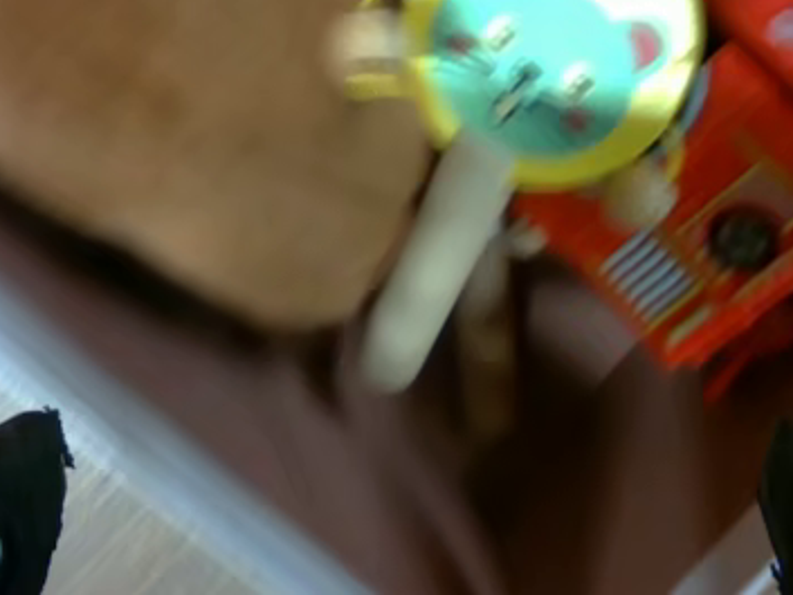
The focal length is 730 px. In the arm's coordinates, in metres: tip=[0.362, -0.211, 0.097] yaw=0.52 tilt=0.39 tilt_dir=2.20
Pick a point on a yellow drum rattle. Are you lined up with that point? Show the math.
Yellow drum rattle: pixel (542, 63)
Spot straight below the gripper: (423, 341)
Offset right in the image ~ 0.019 m
Offset up in the image ~ 0.054 m
Image right, in the arm's axes = (cos(yaw), sin(yaw)) = (cos(0.52), sin(0.52)) = (0.868, 0.497)
Image up, in the arm's axes = (-sin(yaw), cos(yaw)) = (-0.497, 0.868)
Move = offset right * image right + offset up * image up = 0.019 * (0.868, 0.497) + 0.054 * (-0.497, 0.868) = (-0.010, 0.056) m
Target = tip + move = (0.362, -0.211) + (-0.010, 0.056) = (0.352, -0.155) m
Length of the move = sqrt((-0.010)**2 + 0.056**2) = 0.057 m
Lined up (within 0.02 m)? 0.057 >= 0.02, so no
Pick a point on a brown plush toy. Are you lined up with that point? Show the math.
Brown plush toy: pixel (113, 10)
Spot straight below the gripper: (423, 341)
Offset right in the image ~ -0.045 m
Offset up in the image ~ 0.059 m
Image right, in the arm's axes = (cos(yaw), sin(yaw)) = (cos(0.52), sin(0.52)) = (0.868, 0.497)
Image up, in the arm's axes = (-sin(yaw), cos(yaw)) = (-0.497, 0.868)
Move = offset right * image right + offset up * image up = -0.045 * (0.868, 0.497) + 0.059 * (-0.497, 0.868) = (-0.068, 0.029) m
Target = tip + move = (0.362, -0.211) + (-0.068, 0.029) = (0.294, -0.182) m
Length of the move = sqrt((-0.068)**2 + 0.029**2) = 0.074 m
Lined up (within 0.02 m)? 0.074 >= 0.02, so no
